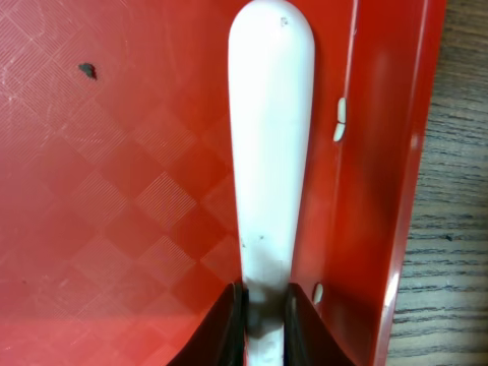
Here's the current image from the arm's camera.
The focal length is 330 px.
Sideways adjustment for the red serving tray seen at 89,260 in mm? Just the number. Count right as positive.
-47
